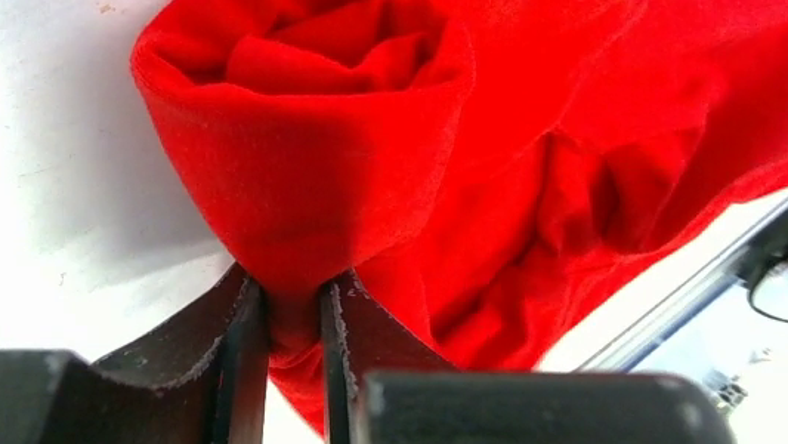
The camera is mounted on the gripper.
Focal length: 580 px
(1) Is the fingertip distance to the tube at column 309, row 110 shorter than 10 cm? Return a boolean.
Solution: True
